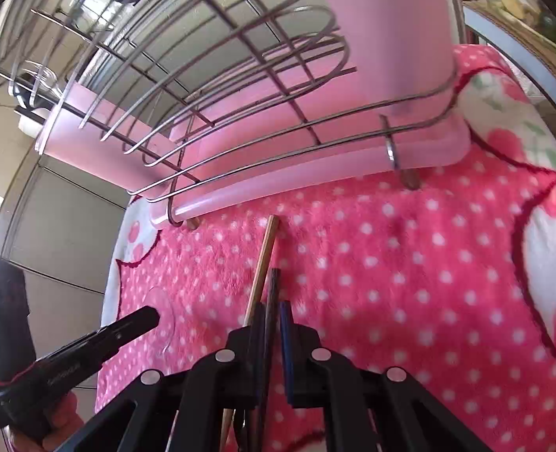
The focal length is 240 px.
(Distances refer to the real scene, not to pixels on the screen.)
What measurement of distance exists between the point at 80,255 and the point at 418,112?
95.2 centimetres

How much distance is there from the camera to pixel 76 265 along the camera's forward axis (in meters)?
0.620

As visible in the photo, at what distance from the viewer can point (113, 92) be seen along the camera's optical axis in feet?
2.335

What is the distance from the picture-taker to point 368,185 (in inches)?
5.82

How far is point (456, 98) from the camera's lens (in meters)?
0.091

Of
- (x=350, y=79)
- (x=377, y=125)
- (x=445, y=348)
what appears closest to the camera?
(x=445, y=348)

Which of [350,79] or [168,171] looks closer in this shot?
[350,79]

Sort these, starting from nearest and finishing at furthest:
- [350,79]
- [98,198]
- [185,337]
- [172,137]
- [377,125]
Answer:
[377,125]
[350,79]
[185,337]
[172,137]
[98,198]

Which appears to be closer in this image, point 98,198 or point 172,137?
point 172,137

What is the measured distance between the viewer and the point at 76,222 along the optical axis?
0.649m

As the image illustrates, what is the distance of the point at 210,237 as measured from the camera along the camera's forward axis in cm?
20.1

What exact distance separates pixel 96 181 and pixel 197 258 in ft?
2.851

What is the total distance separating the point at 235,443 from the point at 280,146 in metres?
0.202

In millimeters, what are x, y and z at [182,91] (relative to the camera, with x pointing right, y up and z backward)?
(-362, 530, -786)

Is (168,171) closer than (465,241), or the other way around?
(465,241)

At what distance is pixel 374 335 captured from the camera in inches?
4.39

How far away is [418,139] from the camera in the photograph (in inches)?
4.13

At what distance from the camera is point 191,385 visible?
58mm

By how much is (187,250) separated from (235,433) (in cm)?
16.0

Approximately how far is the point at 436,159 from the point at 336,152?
5.6cm

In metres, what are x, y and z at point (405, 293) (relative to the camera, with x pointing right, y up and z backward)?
(0.068, -0.034, -0.112)

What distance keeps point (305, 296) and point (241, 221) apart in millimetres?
80

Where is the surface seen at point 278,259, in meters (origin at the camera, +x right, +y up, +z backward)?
(0.000, -0.022, -0.162)
